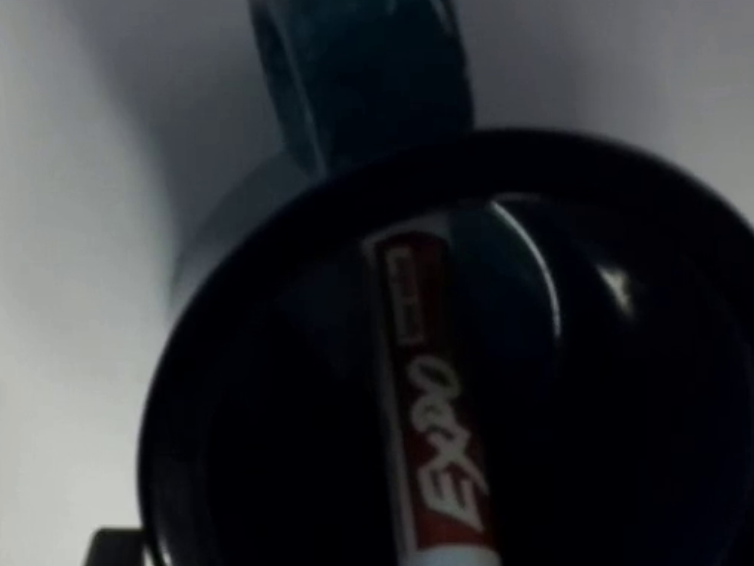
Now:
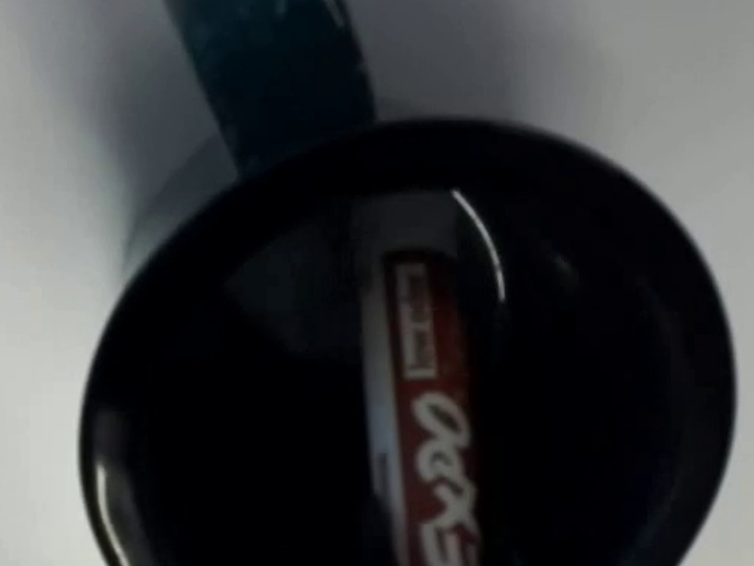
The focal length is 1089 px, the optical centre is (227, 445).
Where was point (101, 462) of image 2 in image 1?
[159, 459]
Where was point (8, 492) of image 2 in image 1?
[31, 501]
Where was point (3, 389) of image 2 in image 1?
[38, 394]
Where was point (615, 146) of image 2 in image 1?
hidden
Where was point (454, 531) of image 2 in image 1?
moved
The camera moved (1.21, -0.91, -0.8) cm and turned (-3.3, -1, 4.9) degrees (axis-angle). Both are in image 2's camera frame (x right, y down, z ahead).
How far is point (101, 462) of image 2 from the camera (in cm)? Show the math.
In image 1: (159, 459)
Lens distortion: small
With the camera's turn undone = (159, 459) rotated by (3.3, 1, -4.9) degrees = (177, 401)
Parallax in x = 177 - 101 = 76 px
Pixels from centre = 177 - 227 = -50 px
Depth = (focal length * move right - pixels from centre * move ahead) / parallax = (1089 * 1.21 - (-50) * (-0.8)) / 76 = (1317.69 - 40) / 76 = 1277.69 / 76 = 16.8 cm
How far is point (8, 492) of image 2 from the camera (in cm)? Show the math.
In image 1: (31, 501)
Lens distortion: small
With the camera's turn undone = (31, 501) rotated by (3.3, 1, -4.9) degrees = (54, 454)
Parallax in x = 54 - 8 = 46 px
Pixels from centre = 54 - 227 = -173 px
Depth = (focal length * move right - pixels from centre * move ahead) / parallax = (1089 * 1.21 - (-173) * (-0.8)) / 46 = (1317.69 - 138.4) / 46 = 1179.29 / 46 = 25.6 cm
